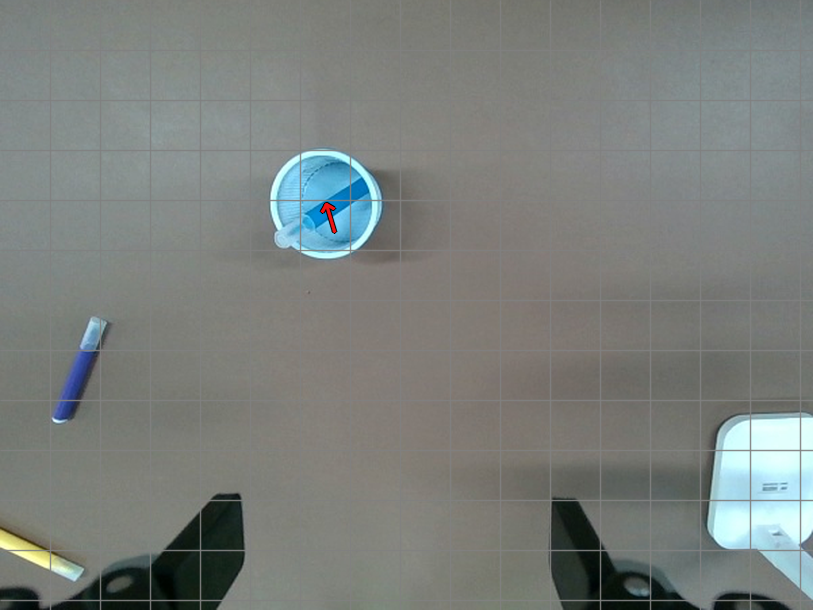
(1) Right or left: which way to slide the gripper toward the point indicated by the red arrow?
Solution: left
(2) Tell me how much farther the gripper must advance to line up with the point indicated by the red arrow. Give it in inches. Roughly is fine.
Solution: 13 in
